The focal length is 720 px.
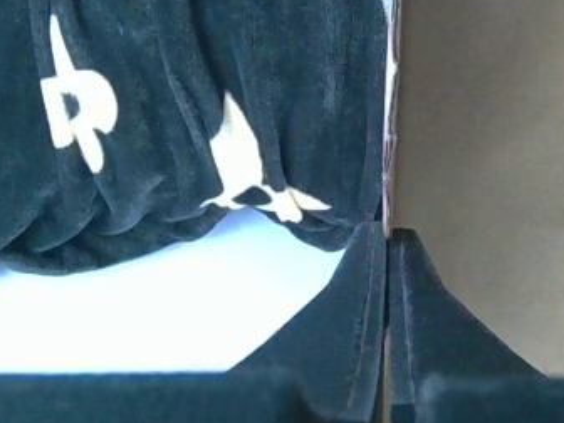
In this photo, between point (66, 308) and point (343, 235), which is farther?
point (66, 308)

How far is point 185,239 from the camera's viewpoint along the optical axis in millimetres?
681

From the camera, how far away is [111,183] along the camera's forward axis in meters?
0.55

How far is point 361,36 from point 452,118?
28.6cm

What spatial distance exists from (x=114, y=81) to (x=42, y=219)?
17.1 centimetres

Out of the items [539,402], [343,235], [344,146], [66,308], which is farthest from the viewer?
[66,308]

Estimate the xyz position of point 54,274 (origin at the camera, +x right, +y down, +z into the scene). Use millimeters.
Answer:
(-189, 52, 661)

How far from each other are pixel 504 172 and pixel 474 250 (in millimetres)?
21

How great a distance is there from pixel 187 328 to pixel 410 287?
56.5cm

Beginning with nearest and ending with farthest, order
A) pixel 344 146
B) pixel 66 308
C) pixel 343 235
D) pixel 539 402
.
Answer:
pixel 539 402
pixel 344 146
pixel 343 235
pixel 66 308

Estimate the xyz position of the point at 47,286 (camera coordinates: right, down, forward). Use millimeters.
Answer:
(-199, 63, 677)

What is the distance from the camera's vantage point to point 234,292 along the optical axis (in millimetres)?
670

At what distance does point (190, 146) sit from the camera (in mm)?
514

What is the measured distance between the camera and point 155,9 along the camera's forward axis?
46.2 cm

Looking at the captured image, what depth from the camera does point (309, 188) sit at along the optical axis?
505 mm

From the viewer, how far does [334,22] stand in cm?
42.9

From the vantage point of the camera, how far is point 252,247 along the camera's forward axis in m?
0.69

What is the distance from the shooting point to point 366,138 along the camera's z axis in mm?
462

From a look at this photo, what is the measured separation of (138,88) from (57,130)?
0.241ft

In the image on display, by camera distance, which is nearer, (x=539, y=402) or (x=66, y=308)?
(x=539, y=402)

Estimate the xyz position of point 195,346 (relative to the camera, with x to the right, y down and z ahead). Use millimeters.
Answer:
(-70, 114, 650)

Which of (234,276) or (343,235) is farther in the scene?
(234,276)
